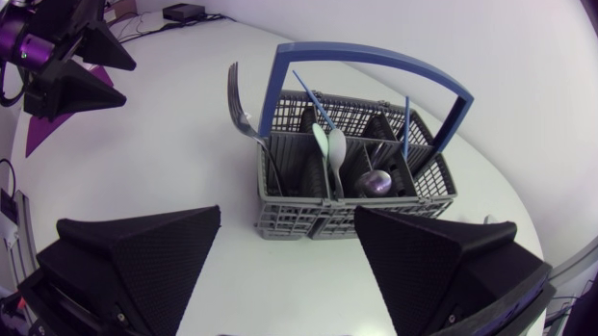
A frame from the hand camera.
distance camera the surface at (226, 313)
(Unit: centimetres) About 20.1 cm
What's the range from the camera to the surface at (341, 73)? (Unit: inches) About 21.4 in
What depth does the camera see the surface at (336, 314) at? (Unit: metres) About 0.219 m
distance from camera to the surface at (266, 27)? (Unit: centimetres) About 67.5 cm
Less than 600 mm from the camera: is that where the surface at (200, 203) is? Yes
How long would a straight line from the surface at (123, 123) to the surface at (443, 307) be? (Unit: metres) About 0.503 m
